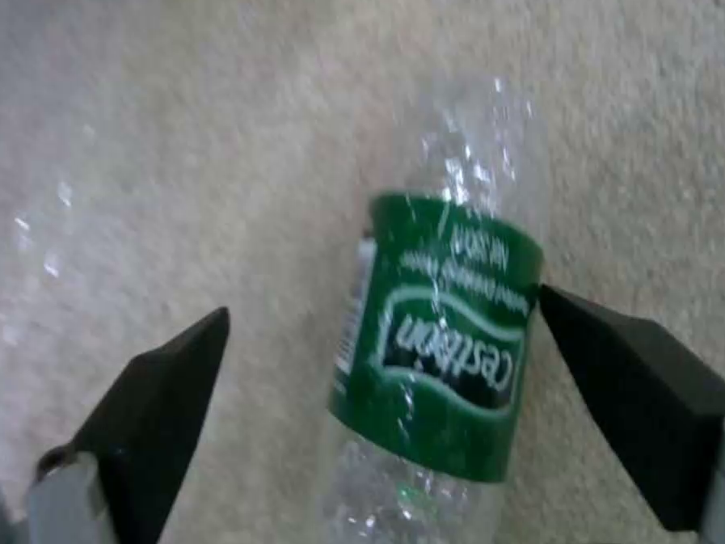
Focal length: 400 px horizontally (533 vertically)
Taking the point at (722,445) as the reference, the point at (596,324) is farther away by 3.1 centimeters.
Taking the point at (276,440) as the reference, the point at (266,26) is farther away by 2.9 centimeters.
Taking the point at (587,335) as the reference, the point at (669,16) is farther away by 5.9 centimeters.
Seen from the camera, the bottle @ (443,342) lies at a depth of 10.9 centimeters.
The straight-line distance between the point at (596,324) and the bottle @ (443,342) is 3.9 centimeters.
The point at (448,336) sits 10.9 centimeters from the camera.
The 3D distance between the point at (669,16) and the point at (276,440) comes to 21.3 centimeters.
